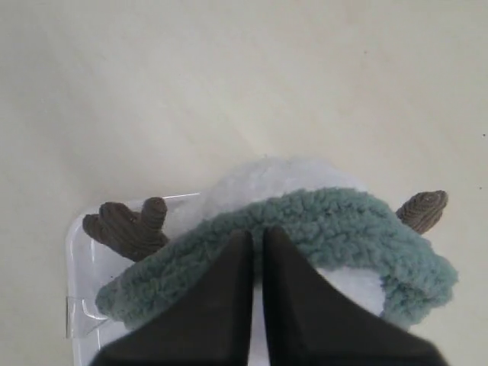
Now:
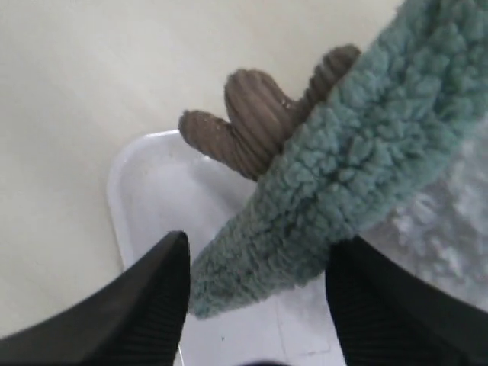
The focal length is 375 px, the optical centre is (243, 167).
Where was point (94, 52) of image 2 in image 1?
[78, 144]
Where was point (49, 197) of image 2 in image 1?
[32, 240]
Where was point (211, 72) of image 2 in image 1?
[157, 161]
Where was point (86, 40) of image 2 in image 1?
[74, 135]
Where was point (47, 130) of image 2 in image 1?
[38, 193]
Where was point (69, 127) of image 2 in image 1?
[54, 193]
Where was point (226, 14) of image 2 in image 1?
[173, 123]
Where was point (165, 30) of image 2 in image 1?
[128, 132]
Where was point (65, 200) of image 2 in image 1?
[42, 243]
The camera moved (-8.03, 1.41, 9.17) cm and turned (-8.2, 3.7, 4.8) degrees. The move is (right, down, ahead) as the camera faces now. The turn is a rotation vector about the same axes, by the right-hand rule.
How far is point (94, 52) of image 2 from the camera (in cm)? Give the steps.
In image 1: (78, 144)
Lens distortion: small
Corrected for the turn = (78, 144) rotated by (8.2, -3.7, -4.8) degrees = (41, 103)
Shift in x = 41 − 94 = -53 px
Pixels from centre = 41 − 243 = -202 px
Depth = (focal length × move right − pixels from centre × move ahead) / shift = (375 × (-8.03) − (-202) × 9.17) / (-53) = (-3011.25 − (-1852.34)) / (-53) = -1158.91 / (-53) = 21.9 cm
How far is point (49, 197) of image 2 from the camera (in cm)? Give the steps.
In image 1: (32, 240)
Lens distortion: small
Corrected for the turn = (32, 240) rotated by (8.2, -3.7, -4.8) degrees = (9, 206)
Shift in x = 9 − 49 = -40 px
Pixels from centre = 9 − 243 = -234 px
Depth = (focal length × move right − pixels from centre × move ahead) / shift = (375 × (-8.03) − (-234) × 9.17) / (-40) = (-3011.25 − (-2145.78)) / (-40) = -865.47 / (-40) = 21.6 cm
